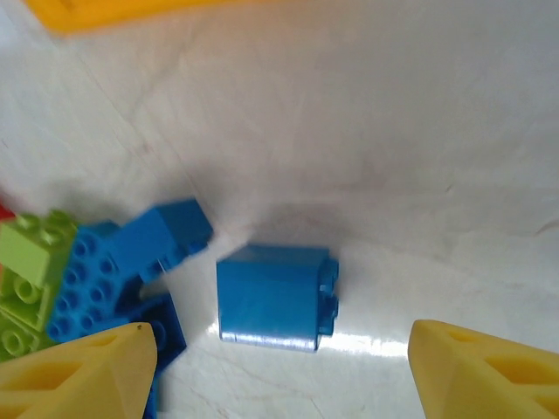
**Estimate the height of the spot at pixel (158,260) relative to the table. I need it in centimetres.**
2.9 centimeters

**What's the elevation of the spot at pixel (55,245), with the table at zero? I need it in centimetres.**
2.6 centimeters

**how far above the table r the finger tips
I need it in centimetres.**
6.1 centimeters

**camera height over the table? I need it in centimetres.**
14.5 centimeters

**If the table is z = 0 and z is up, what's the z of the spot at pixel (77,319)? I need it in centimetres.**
2.2 centimeters

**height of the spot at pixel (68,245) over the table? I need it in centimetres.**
2.1 centimeters

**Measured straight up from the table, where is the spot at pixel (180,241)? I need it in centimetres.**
2.7 centimeters

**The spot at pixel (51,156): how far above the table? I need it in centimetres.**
0.0 centimeters

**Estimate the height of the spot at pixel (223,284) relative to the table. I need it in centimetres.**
3.2 centimeters

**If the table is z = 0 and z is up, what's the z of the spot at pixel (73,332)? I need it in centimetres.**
2.0 centimeters

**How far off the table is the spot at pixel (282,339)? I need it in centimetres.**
3.3 centimeters

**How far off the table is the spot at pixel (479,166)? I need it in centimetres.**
0.0 centimeters

